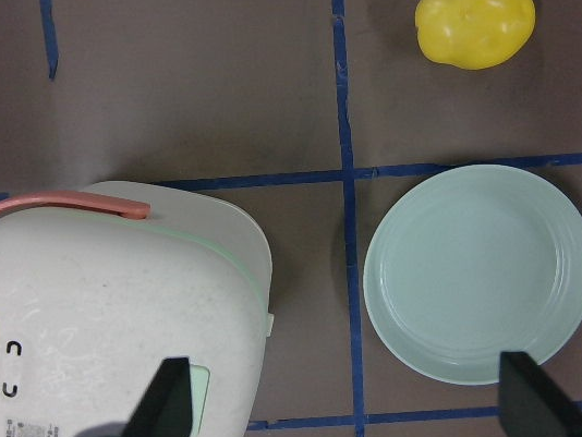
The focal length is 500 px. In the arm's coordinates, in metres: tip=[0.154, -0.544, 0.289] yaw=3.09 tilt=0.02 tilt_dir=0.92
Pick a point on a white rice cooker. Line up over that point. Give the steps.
White rice cooker: at (99, 282)
Spot straight below the gripper: (323, 210)
Gap right in the picture ≈ -0.123 m
Gap up in the picture ≈ -0.005 m
Picture right, in the arm's axes = (cos(yaw), sin(yaw)) = (cos(3.09), sin(3.09)) = (-0.999, 0.052)
Picture up, in the arm's axes = (-sin(yaw), cos(yaw)) = (-0.052, -0.999)
Move = gap right × picture right + gap up × picture up = -0.123 × (-0.999, 0.052) + (-0.005) × (-0.052, -0.999) = (0.123, -0.001) m
New position = tip + move = (0.154, -0.544) + (0.123, -0.001) = (0.277, -0.545) m
Distance to move = √(0.123² + (-0.001)²) = 0.123 m
Lined up before moving (within 0.02 m)? 0.123 ≥ 0.02, so no
